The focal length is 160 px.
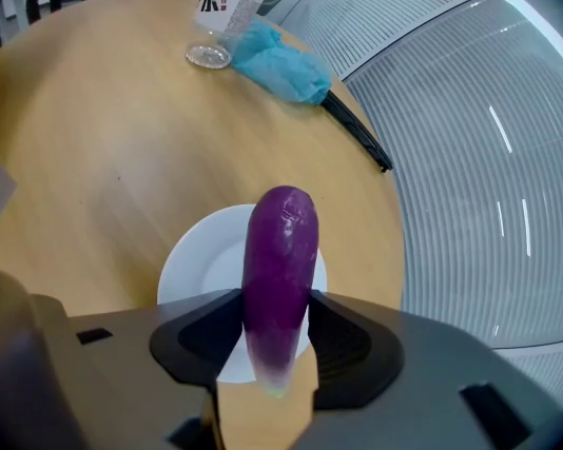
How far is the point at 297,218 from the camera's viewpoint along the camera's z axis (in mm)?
87

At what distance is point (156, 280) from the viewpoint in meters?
0.104

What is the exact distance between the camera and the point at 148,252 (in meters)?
0.103

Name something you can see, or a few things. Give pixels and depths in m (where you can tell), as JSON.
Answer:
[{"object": "table", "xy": [99, 157]}, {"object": "eggplant", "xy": [280, 257], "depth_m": 0.084}, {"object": "white plate", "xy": [193, 261], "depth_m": 0.114}]

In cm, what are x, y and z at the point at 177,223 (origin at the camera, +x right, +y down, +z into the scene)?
(-8.6, 0.0, 11.9)

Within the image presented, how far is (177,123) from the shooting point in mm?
122

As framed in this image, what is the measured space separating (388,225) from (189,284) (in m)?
0.426

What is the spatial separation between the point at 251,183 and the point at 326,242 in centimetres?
12.8

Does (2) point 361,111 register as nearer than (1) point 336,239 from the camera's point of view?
No

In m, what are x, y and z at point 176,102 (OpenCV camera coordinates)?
(-0.110, -0.127, 0.121)

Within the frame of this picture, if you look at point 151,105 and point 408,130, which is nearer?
point 151,105

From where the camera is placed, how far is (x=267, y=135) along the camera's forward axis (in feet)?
0.594

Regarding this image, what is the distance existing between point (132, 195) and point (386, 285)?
0.461m

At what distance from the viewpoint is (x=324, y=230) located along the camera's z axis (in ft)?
0.709

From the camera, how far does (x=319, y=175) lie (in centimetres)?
22.7

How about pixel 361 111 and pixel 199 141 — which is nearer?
pixel 199 141

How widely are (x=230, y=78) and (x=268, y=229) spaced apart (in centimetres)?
22.0

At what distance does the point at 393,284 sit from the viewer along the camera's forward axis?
1.164 feet
